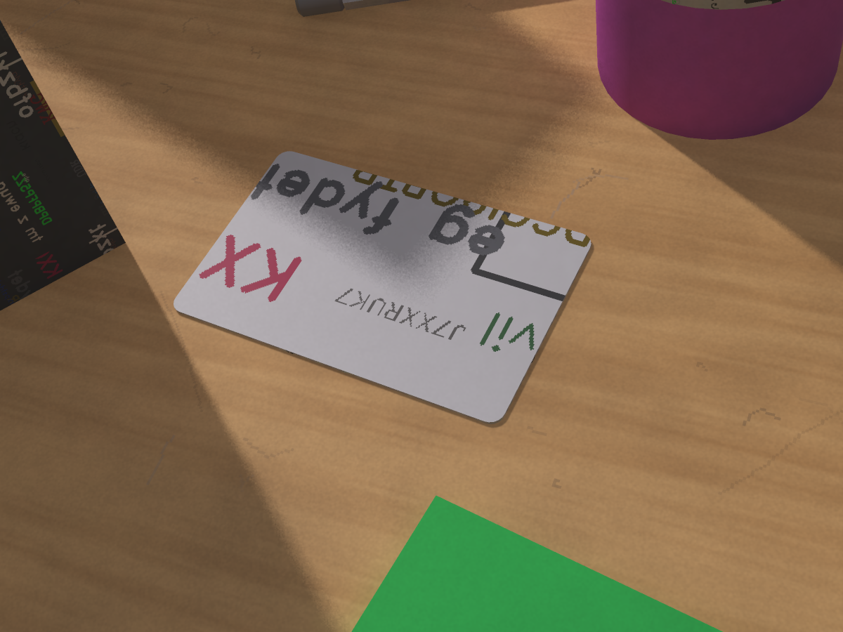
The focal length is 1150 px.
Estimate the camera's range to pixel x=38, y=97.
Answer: The camera is 246 mm from pixel x=38, y=97.
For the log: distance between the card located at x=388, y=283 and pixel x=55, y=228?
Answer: approx 80 mm
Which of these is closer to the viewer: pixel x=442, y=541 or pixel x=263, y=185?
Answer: Pixel x=442, y=541, it seems.
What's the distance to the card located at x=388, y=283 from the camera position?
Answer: About 267 mm from the camera.
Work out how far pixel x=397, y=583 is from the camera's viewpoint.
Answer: The depth is 220 mm.
